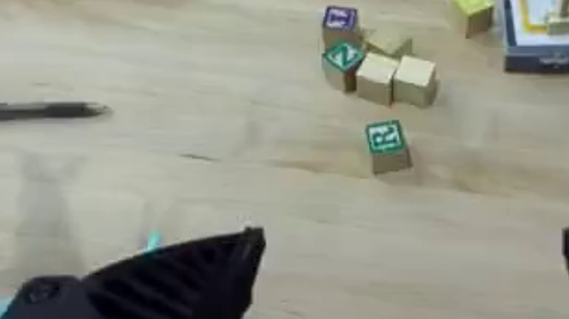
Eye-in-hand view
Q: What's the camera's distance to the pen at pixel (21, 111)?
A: It's 64.4 cm away.
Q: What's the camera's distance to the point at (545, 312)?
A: It's 46.5 cm away.
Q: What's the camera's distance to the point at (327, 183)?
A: It's 55.8 cm away.
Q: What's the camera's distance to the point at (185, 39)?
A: It's 67.4 cm away.
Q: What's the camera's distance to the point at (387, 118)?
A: It's 58.6 cm away.
